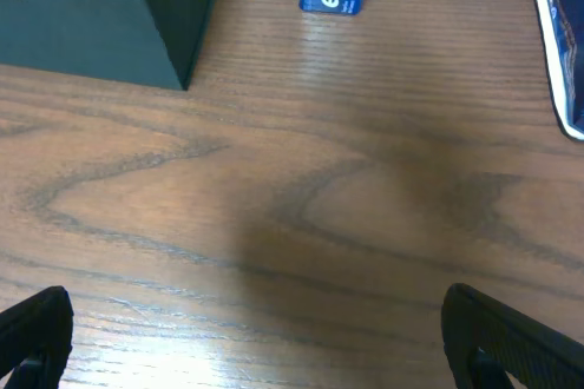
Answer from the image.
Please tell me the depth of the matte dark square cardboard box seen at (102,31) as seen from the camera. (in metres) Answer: 0.190 metres.
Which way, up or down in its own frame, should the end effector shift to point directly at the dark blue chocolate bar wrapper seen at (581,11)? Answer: In the gripper's own frame, pointing straight at the dark blue chocolate bar wrapper seen at (581,11) requires the gripper to move up.
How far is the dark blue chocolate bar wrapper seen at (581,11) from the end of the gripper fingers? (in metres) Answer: About 0.253 metres from the dark blue chocolate bar wrapper seen at (581,11).
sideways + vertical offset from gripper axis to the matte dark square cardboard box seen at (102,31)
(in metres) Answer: In the gripper's own frame, pointing the fingers straight at the matte dark square cardboard box seen at (102,31) calls for a shift of 0.075 metres to the left and 0.058 metres up.
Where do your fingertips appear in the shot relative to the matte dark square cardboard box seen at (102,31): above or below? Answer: In the shot, the fingertips are below the matte dark square cardboard box seen at (102,31).
